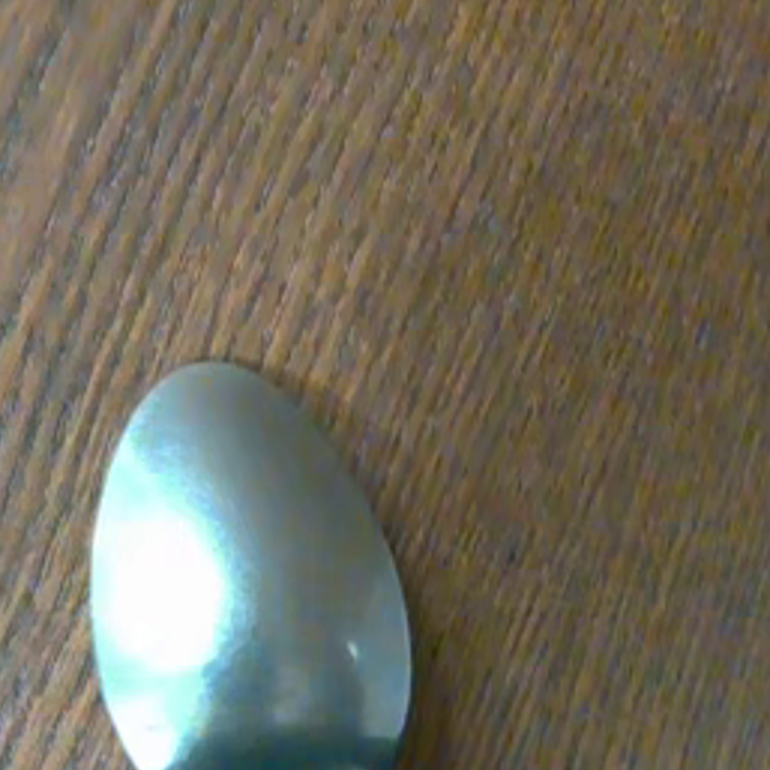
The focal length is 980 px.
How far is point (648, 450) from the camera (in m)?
0.11
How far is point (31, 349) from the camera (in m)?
0.09
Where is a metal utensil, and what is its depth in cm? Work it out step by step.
Location: (247, 591)
Edge pixels: (103, 692), (408, 692)
Size in the image = 408 - 103 = 305 px
Real size: about 3.0 cm
Depth = focal length * real size / size in the image = 980 * 3.0 / 305 = 9.6 cm
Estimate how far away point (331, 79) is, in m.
0.10
